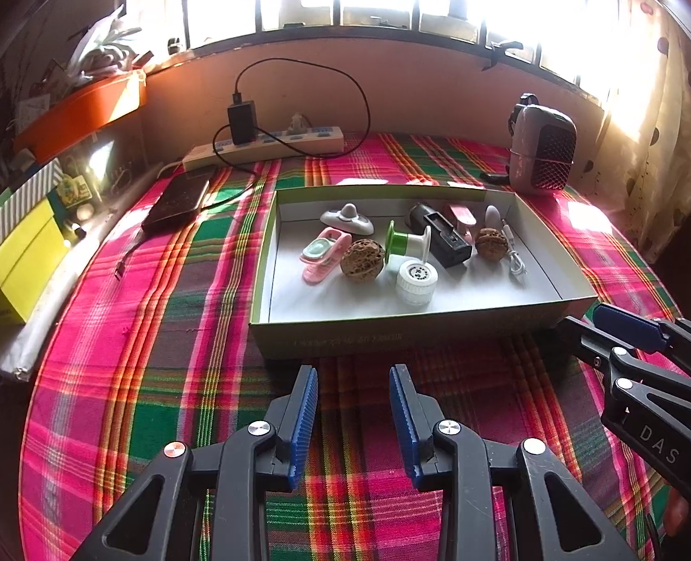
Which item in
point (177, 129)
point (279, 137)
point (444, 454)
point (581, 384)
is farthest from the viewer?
point (177, 129)

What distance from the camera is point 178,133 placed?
438mm

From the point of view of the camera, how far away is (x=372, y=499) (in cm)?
10.6

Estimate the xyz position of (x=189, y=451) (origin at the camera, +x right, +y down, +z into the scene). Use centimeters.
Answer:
(-4.5, 4.8, 6.2)

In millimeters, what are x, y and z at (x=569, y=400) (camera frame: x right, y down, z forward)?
(147, 76, 132)

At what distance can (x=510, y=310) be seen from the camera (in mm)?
146

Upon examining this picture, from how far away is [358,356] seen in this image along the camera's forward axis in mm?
163

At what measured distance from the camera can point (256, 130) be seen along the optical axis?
1.291ft

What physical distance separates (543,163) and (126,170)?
662 millimetres

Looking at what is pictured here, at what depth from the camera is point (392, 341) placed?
0.506ft

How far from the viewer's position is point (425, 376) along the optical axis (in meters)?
0.15

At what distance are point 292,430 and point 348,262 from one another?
0.421 ft

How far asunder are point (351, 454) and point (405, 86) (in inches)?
21.85

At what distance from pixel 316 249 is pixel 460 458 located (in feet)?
0.52

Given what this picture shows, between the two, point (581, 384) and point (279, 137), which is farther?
point (279, 137)

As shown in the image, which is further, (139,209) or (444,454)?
(139,209)

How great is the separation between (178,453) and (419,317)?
0.397 feet

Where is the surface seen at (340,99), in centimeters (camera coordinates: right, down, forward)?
(-1.1, -33.3, 44.8)

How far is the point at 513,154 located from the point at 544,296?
0.733 ft

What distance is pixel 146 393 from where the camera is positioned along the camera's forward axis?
0.14 metres

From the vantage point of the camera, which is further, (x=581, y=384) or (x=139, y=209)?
(x=139, y=209)

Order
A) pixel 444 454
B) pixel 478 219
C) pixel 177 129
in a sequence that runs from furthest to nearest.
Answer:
1. pixel 177 129
2. pixel 478 219
3. pixel 444 454

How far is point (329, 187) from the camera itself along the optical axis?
239mm
